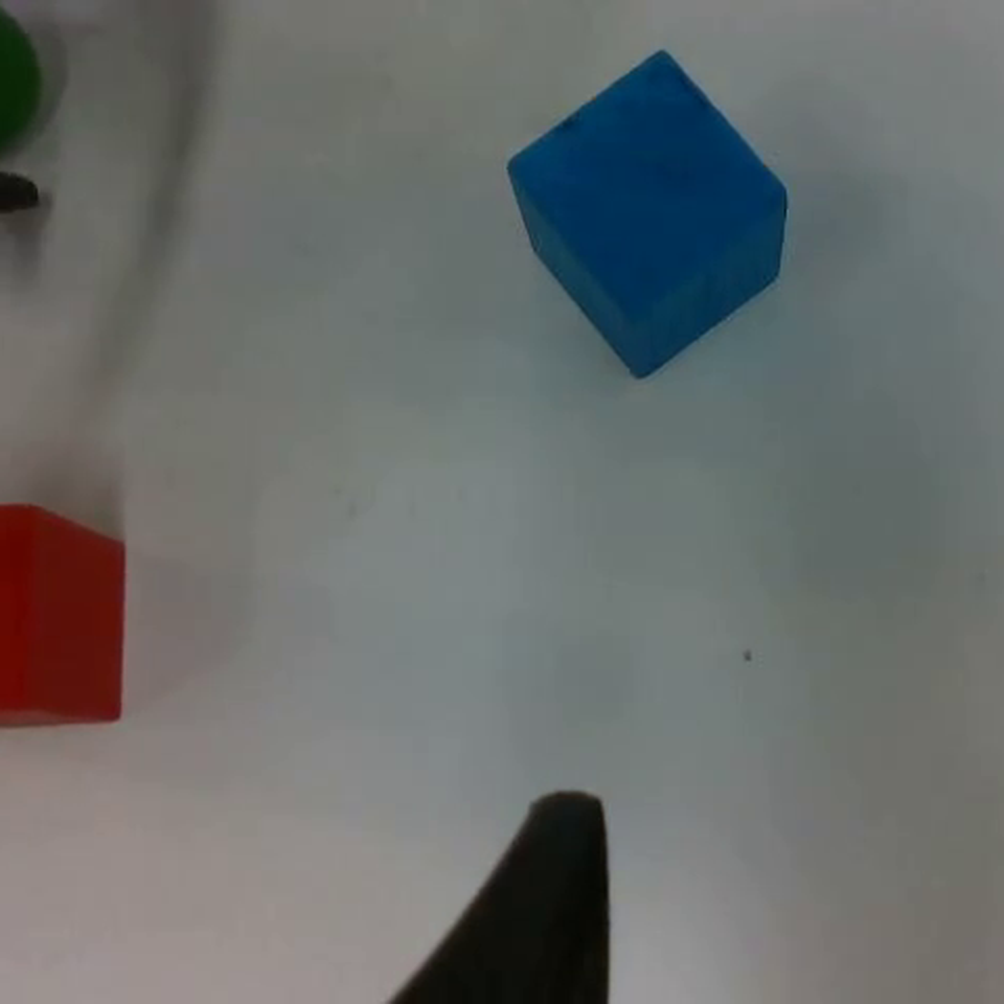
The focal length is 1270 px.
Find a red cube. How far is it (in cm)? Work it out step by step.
Location: (55, 615)
Opposite edges: (59, 515), (59, 722)
Size in the image = 722 - 515 = 207 px
Real size ≈ 4.9 cm
Distance = focal length · real size / size in the image = 1270 · 4.9 / 207 = 30.1 cm
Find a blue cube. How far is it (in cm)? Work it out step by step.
Location: (647, 210)
Opposite edges: (577, 110), (731, 314)
Size in the image = √((731 - 577)² + (314 - 110)²) = 256 px
Real size ≈ 6.7 cm
Distance = focal length · real size / size in the image = 1270 · 6.7 / 256 = 33.2 cm
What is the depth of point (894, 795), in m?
0.323
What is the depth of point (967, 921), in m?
0.315
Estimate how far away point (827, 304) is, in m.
0.353
